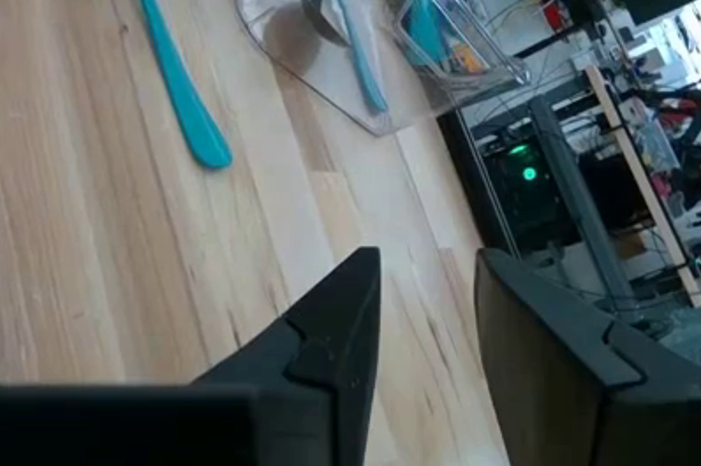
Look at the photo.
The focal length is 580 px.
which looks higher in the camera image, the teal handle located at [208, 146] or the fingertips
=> the teal handle located at [208, 146]
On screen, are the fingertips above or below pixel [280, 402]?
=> above
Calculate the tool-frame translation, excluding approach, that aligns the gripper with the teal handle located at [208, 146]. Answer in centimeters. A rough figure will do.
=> left: 8; down: 2
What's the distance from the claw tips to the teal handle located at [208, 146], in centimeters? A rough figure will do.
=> 16
